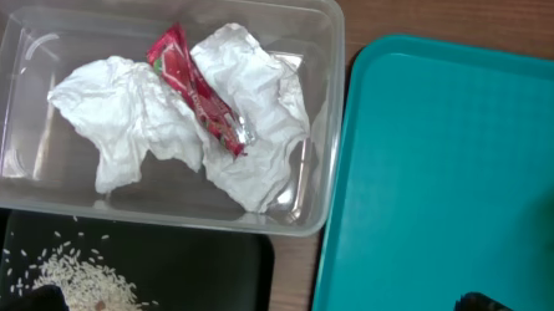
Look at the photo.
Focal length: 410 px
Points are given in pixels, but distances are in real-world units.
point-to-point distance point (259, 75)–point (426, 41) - 174mm
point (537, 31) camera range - 436mm
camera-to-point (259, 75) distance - 384mm
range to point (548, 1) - 440mm
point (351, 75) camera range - 411mm
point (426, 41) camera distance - 413mm
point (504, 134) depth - 420mm
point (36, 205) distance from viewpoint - 291mm
